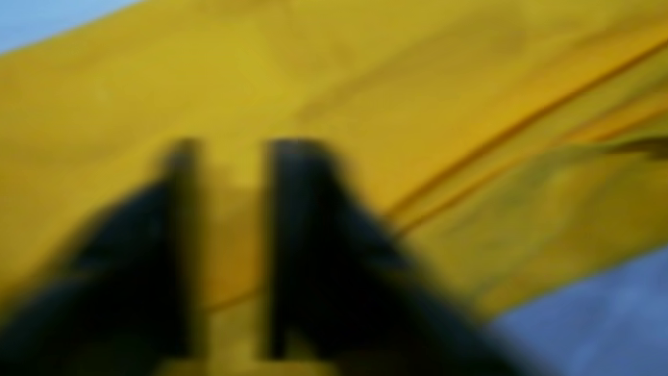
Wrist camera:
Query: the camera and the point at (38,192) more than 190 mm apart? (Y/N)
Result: N.
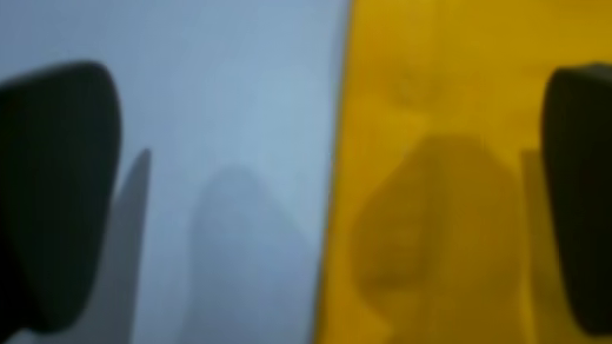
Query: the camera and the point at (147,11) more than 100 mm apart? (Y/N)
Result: Y.
